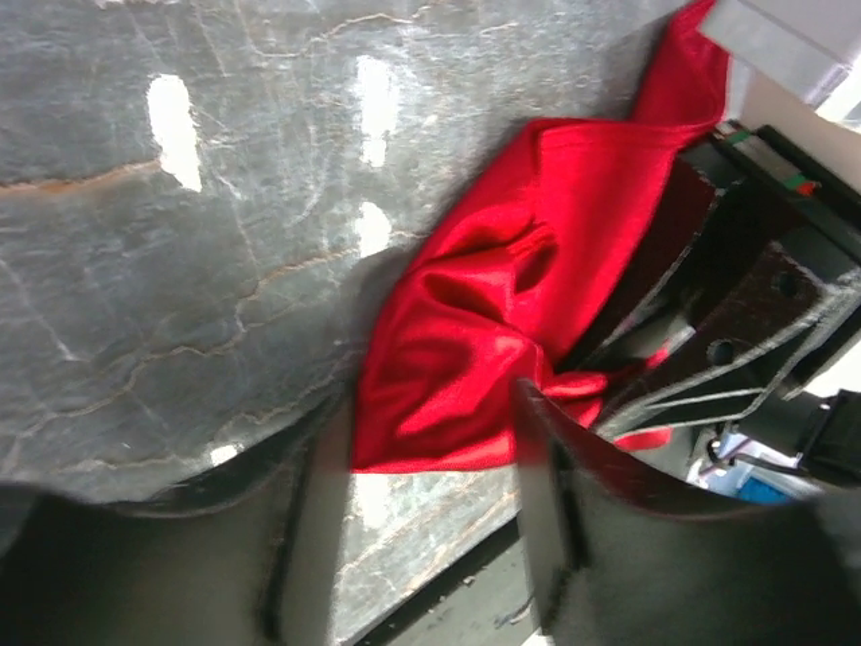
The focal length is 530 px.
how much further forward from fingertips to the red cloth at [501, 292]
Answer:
About 1.0 inches along the axis.
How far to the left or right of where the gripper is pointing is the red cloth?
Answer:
0.8 inches right, more or less.
